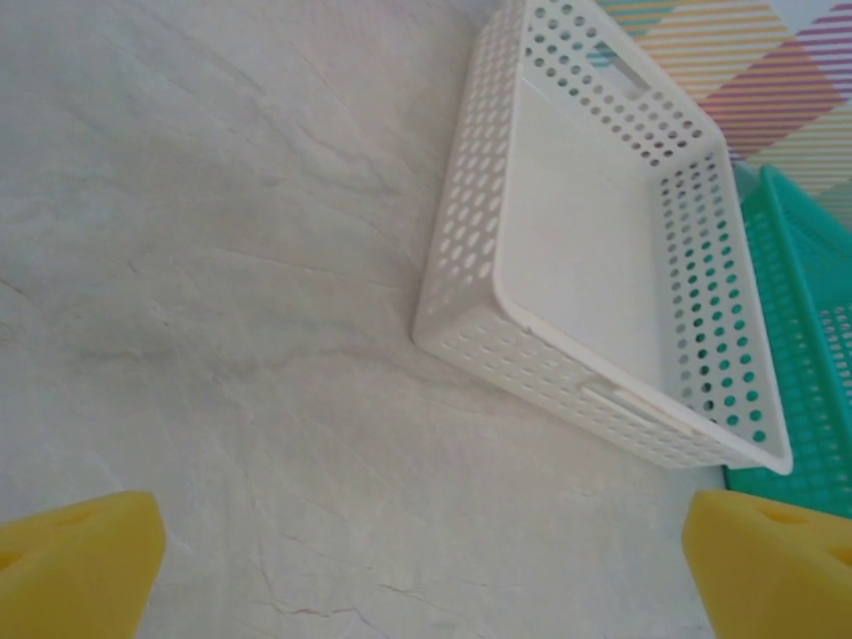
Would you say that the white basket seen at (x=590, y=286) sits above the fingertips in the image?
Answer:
Yes.
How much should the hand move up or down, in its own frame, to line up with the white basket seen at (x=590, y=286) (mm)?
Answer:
The up/down move of the end effector in its own frame that lines it up with the white basket seen at (x=590, y=286) is 84 millimeters down.
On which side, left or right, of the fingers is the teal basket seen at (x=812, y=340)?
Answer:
With respect to the fingers, the teal basket seen at (x=812, y=340) is located on the right.
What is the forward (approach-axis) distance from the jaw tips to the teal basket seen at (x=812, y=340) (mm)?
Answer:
In the gripper's forward direction, the gap from the tips to the teal basket seen at (x=812, y=340) measures 264 millimeters.
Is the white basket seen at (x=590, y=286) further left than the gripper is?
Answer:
no
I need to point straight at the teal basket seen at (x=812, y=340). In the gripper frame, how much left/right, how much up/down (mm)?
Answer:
To line the gripper up with the teal basket seen at (x=812, y=340) in its own frame, it should move 287 millimeters right and 106 millimeters down.
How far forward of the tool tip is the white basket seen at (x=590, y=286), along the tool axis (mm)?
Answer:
Projected onto the approach axis, the distance from the fingertips to the white basket seen at (x=590, y=286) comes to 314 millimeters.
